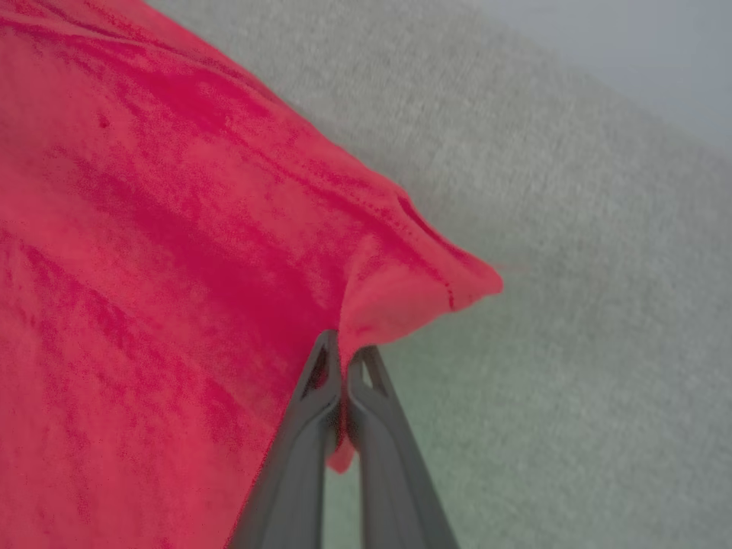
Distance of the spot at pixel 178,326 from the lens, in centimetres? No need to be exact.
around 14 centimetres
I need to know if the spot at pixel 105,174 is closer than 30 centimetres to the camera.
yep
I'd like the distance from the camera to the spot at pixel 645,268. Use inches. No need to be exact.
around 7 inches
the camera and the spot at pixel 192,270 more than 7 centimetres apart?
yep
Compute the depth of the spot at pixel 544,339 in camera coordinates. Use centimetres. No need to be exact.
around 17 centimetres
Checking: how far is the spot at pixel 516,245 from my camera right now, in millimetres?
around 169 millimetres
